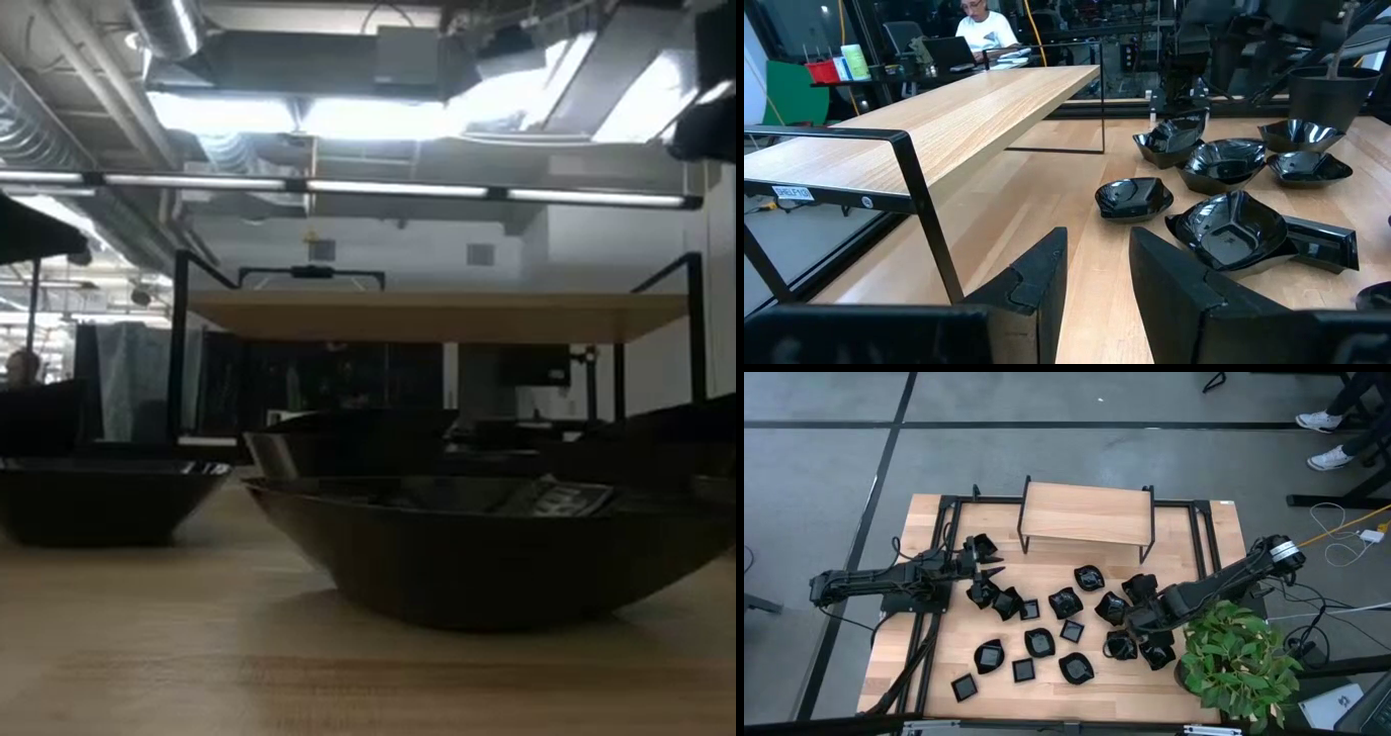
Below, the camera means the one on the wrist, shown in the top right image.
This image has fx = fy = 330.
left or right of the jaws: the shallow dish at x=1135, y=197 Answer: Right
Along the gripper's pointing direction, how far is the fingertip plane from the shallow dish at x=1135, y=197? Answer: 0.256 m
